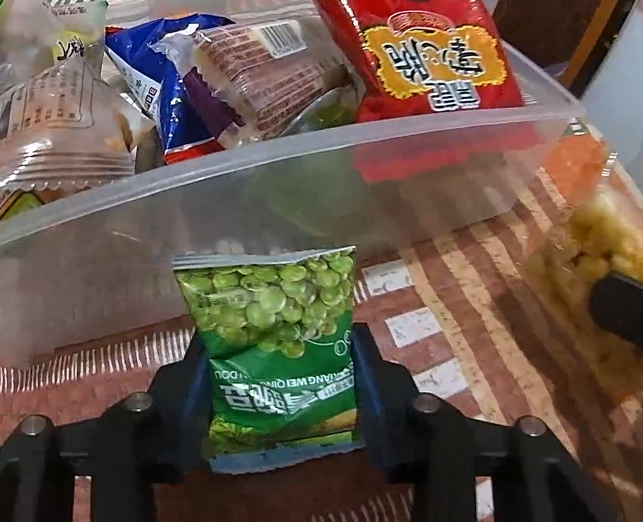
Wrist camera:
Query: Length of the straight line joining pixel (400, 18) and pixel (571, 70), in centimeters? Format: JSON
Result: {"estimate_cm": 126.4}
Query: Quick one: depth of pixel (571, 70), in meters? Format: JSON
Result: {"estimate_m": 0.900}
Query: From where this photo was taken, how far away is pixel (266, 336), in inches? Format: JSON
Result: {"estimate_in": 3.9}
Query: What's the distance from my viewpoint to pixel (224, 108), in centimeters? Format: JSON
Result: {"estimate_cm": 10.4}
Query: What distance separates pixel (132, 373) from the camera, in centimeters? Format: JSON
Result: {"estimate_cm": 11.2}
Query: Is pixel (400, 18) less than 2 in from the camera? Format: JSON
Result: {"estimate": false}
